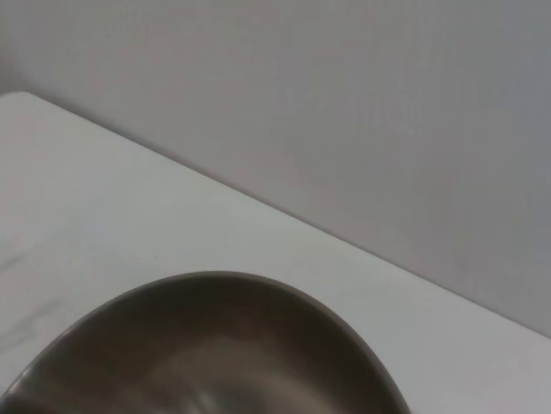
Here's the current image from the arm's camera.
The surface at (415, 343) appears at a camera distance of 43cm.
The surface at (487, 412) appears at a camera distance of 38cm.
The surface at (90, 189) appears at a camera distance of 56cm.
The surface at (501, 403) appears at a camera distance of 39cm.
The surface at (41, 127) appears at a camera distance of 65cm.
The surface at (337, 249) appears at a camera distance of 49cm.
The surface at (98, 143) appears at a camera distance of 62cm.
